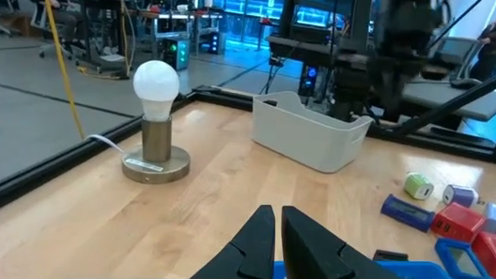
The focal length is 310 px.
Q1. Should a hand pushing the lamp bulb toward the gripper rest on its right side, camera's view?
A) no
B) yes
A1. A

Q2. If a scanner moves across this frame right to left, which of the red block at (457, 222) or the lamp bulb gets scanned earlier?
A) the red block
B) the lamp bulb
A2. A

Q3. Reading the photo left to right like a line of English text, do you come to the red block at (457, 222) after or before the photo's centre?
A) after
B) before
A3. A

